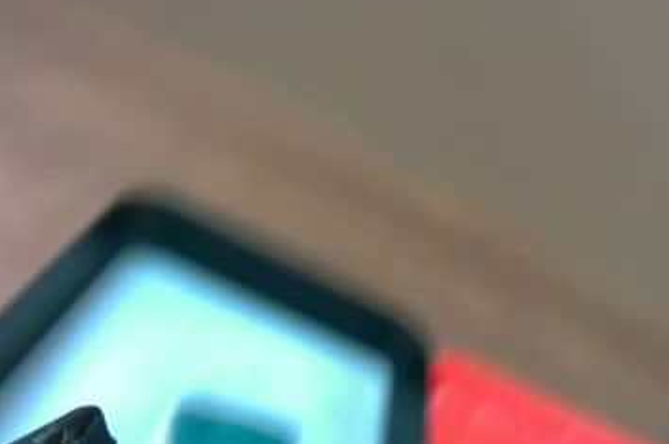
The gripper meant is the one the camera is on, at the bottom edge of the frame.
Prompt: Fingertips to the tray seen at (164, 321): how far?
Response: Roughly 0.263 m

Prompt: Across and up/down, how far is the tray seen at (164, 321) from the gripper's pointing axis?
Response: Left 0.135 m, down 0.115 m

